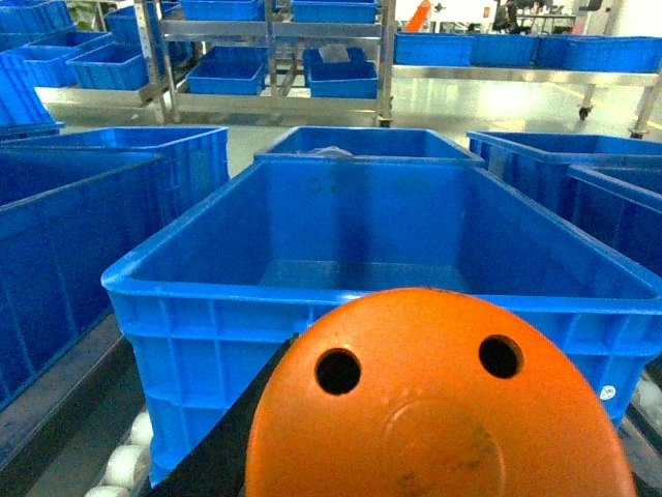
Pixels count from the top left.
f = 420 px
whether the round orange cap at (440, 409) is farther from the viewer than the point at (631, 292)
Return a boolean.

false

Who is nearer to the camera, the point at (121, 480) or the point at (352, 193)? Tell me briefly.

The point at (121, 480) is nearer.

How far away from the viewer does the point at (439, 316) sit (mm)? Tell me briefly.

77 mm.

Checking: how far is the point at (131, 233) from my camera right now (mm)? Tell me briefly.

It's about 555 mm away.

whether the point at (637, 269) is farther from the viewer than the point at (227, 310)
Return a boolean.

true

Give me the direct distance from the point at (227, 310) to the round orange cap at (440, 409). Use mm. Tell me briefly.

It comes to 168 mm.

